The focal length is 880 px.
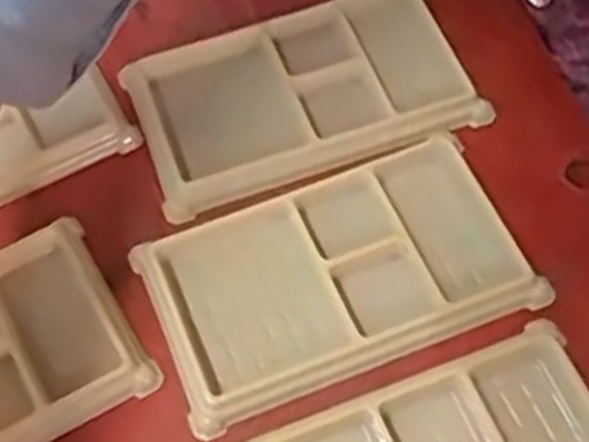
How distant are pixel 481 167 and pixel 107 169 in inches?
5.96

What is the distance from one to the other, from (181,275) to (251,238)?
30 millimetres

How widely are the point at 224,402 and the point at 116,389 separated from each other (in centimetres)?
3.9

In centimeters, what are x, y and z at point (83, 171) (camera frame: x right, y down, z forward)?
(-8.8, -2.1, 36.0)

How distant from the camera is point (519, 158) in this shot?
0.365 metres

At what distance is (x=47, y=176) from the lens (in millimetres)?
355

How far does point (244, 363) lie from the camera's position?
1.058 ft

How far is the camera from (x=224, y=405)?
1.000 ft

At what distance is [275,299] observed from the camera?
13.09 inches

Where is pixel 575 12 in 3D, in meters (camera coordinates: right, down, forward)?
(0.115, -0.086, 0.380)

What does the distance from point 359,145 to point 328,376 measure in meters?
0.097

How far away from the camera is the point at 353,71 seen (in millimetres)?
375

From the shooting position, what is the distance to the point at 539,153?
14.38 inches

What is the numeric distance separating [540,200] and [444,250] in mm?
46

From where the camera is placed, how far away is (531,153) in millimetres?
365

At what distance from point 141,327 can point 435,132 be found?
14.2 centimetres

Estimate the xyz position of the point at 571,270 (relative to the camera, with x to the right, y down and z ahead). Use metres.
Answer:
(0.102, 0.019, 0.340)

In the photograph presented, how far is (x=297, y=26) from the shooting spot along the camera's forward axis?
1.270 ft
